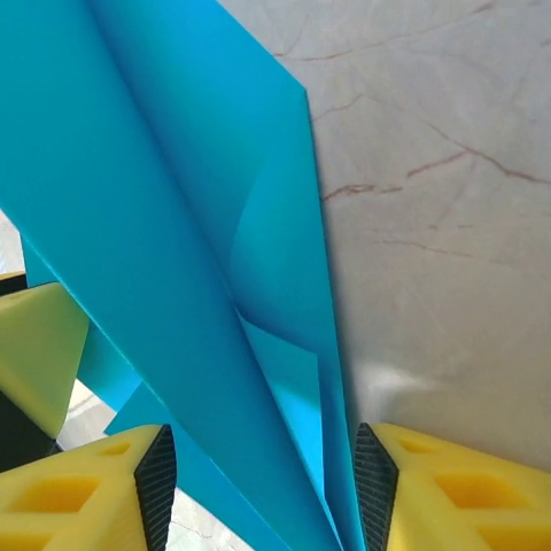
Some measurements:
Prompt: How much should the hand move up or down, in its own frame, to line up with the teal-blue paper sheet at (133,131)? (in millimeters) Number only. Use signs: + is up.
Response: 58

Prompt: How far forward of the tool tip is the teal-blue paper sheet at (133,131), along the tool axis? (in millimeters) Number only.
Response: 33

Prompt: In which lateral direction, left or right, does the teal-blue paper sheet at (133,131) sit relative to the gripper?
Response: left

